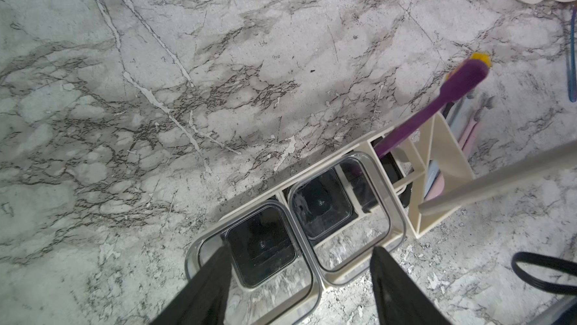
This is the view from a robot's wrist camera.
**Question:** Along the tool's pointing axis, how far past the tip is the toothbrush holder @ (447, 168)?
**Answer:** 10.0 cm.

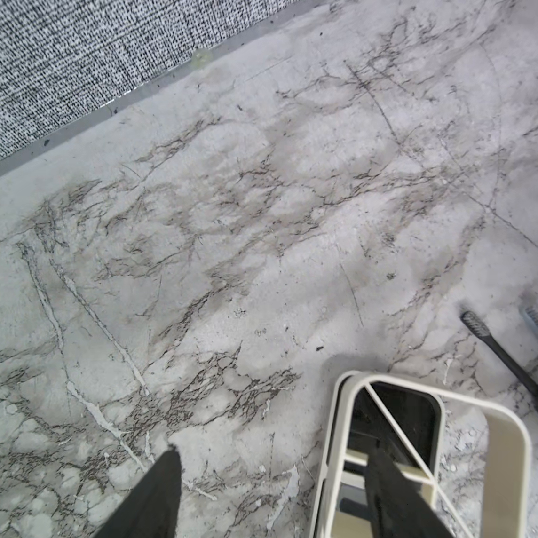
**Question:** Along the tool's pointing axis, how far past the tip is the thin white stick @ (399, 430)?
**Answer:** 10.3 cm.

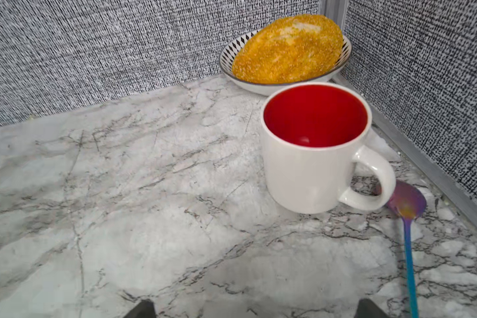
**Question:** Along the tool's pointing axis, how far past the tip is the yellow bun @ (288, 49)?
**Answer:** 28.0 cm.

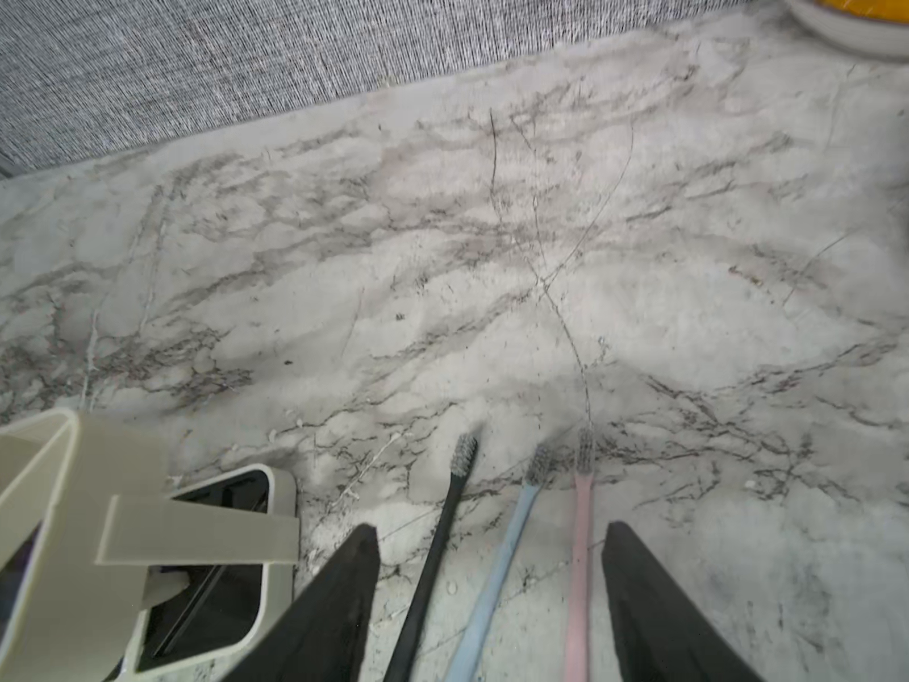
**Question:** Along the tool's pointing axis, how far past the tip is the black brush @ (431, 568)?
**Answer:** 5.6 cm.

